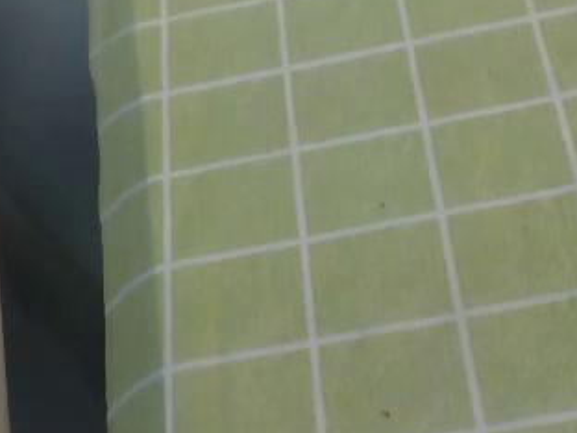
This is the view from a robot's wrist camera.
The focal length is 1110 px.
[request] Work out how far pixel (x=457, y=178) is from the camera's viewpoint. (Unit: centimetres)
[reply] It's about 41.0 cm away.
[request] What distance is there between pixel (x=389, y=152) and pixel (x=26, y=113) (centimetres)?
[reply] The distance is about 35.2 cm.
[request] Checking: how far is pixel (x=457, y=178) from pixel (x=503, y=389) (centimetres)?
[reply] Close to 8.6 cm.
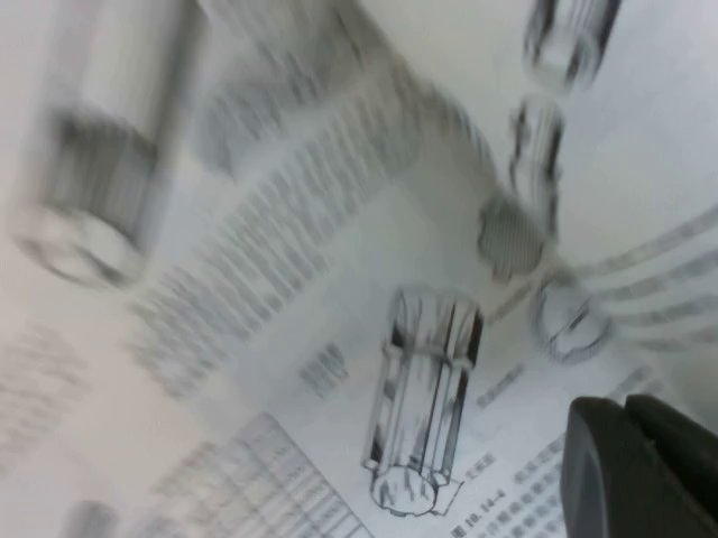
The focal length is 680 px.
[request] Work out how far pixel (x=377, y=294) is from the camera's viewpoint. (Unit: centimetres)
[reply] It's about 16.0 cm away.
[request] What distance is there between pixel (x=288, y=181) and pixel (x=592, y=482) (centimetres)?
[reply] The distance is about 9.9 cm.
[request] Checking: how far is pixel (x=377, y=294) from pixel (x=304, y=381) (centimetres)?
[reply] Close to 2.7 cm.
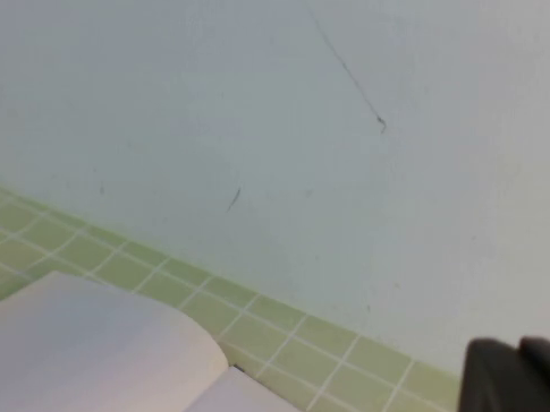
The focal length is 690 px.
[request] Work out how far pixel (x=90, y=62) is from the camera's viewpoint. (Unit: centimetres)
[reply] It's about 54.4 cm away.
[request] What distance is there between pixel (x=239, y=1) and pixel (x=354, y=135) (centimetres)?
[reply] The distance is about 11.8 cm.
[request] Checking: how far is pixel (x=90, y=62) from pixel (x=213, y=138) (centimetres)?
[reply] Close to 11.9 cm.
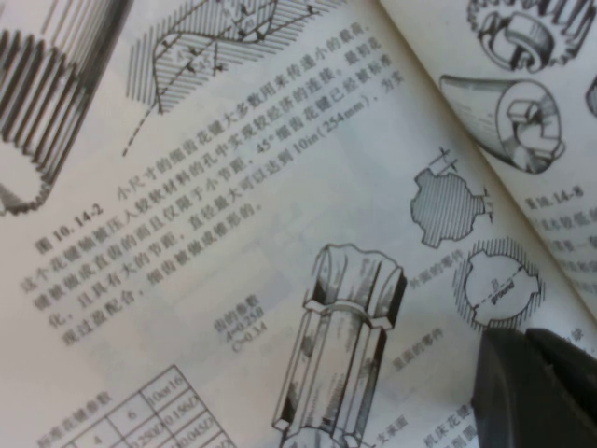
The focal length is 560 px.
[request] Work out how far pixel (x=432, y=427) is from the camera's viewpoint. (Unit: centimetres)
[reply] It's about 11.7 cm away.
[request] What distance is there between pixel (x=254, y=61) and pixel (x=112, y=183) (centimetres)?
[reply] The distance is about 3.6 cm.
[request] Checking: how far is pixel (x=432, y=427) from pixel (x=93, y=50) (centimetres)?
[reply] Close to 10.0 cm.
